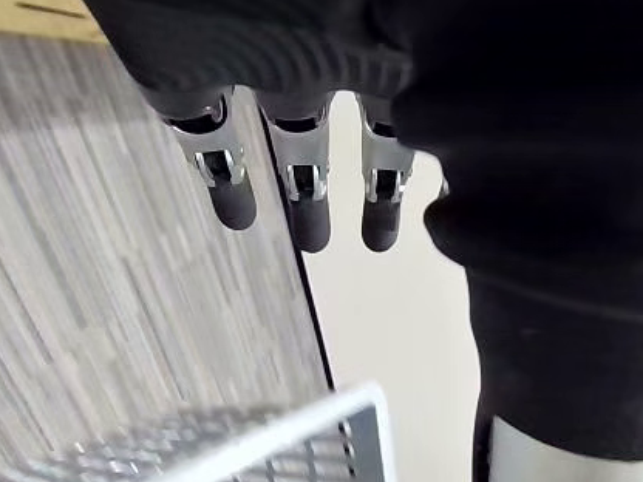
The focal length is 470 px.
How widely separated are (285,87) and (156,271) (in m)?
1.096

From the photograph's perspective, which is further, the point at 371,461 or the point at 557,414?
the point at 371,461

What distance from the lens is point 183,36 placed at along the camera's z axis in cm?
7.7

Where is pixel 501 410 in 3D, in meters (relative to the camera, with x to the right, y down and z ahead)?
(0.028, 0.026, 0.067)

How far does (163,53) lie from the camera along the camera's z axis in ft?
0.269

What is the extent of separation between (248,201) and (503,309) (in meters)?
0.133

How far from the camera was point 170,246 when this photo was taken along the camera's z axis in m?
1.173

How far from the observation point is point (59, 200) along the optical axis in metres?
0.916

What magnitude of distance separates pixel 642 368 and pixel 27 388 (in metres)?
0.924

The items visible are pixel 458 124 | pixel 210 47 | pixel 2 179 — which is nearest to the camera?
pixel 458 124

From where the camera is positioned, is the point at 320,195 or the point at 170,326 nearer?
the point at 320,195

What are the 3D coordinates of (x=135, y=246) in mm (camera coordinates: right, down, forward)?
(-380, 18, 1066)

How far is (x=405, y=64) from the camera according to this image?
6.5cm

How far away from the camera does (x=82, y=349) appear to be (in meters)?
0.900

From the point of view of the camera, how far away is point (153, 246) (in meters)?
1.120

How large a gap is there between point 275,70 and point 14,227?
88.2cm

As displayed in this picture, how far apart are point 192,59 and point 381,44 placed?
0.033 meters

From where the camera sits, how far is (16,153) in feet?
2.812

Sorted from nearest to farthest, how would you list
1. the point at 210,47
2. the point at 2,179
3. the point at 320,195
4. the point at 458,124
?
1. the point at 458,124
2. the point at 210,47
3. the point at 320,195
4. the point at 2,179

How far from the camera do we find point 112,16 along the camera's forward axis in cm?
7.7

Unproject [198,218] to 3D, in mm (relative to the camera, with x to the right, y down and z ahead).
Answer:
(-307, -50, 1293)

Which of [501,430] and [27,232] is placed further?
[27,232]

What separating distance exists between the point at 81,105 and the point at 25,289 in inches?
14.36
